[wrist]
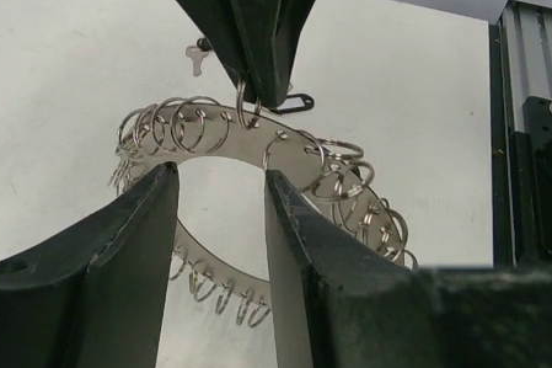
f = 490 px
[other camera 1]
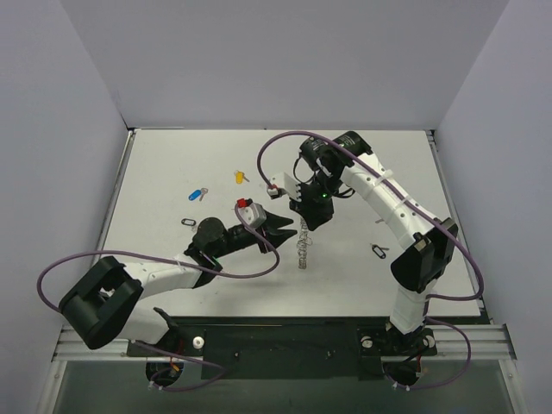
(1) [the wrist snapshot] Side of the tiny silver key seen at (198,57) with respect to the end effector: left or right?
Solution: left
